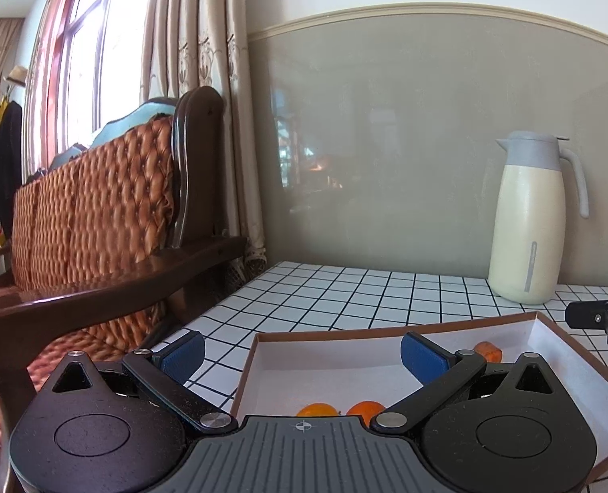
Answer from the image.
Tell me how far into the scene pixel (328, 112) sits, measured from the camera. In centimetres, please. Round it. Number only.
58
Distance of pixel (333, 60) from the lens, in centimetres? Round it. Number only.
54
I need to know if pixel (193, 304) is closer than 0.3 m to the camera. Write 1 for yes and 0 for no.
0
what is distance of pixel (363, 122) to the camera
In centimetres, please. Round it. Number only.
56
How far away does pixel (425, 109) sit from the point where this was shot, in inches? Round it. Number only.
20
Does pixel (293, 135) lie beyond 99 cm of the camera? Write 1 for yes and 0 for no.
0
